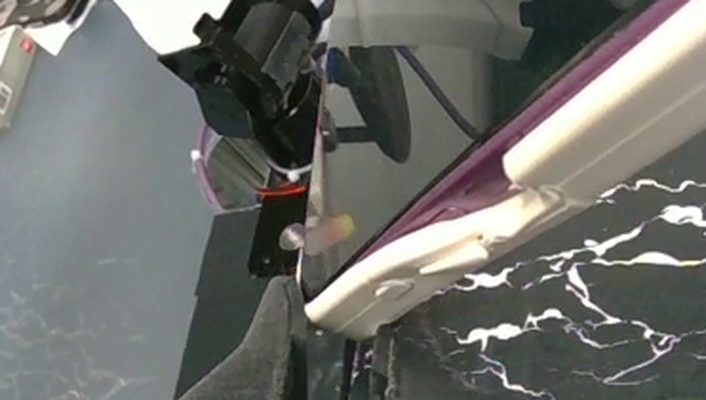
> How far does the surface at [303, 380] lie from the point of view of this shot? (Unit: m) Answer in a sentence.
From the lens, the surface at [303, 380] is about 0.097 m away.
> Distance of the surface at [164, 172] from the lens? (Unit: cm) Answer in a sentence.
Measured from the camera, the surface at [164, 172] is 65.6 cm away.
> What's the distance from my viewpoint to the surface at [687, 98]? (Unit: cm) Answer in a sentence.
The distance between the lens and the surface at [687, 98] is 6.2 cm.
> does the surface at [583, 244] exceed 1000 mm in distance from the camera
no
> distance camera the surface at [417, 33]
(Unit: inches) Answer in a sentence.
The surface at [417, 33] is at a depth of 4.3 in.
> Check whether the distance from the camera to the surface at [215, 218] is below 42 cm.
no
